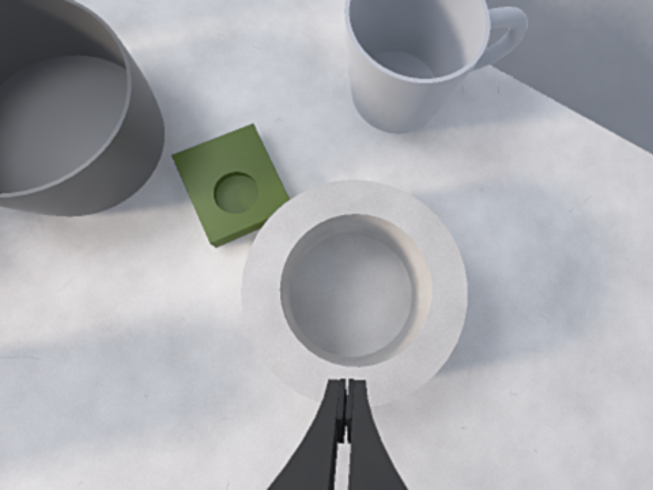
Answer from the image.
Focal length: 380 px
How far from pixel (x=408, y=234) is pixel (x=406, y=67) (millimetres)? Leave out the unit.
136
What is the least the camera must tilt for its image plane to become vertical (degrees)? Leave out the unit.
79
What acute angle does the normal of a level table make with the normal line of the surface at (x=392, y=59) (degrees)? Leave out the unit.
0
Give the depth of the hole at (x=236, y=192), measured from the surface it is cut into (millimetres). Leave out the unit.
6
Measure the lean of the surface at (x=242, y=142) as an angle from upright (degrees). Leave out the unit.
90
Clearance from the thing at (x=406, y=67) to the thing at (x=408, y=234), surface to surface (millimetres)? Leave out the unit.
49
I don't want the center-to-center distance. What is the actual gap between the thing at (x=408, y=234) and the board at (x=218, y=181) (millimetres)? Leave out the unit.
6
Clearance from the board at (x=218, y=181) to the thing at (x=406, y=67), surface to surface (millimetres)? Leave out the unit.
65
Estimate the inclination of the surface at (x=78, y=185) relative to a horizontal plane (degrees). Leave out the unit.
89
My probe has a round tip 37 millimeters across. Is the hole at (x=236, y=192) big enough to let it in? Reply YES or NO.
NO
